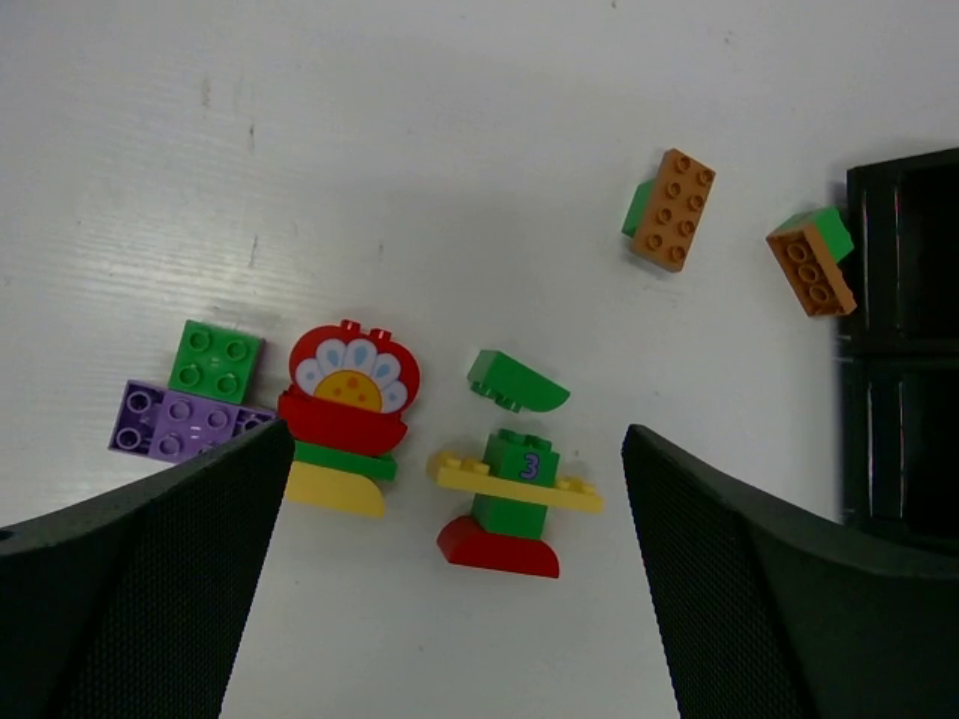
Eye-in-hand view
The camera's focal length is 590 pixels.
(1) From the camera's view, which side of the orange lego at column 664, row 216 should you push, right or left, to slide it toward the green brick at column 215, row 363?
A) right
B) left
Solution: A
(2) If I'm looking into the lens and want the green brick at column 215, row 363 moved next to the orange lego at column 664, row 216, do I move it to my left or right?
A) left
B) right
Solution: A
